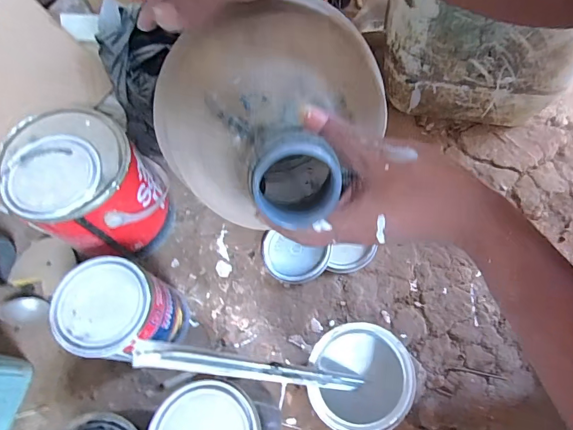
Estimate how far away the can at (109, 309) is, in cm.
48.6
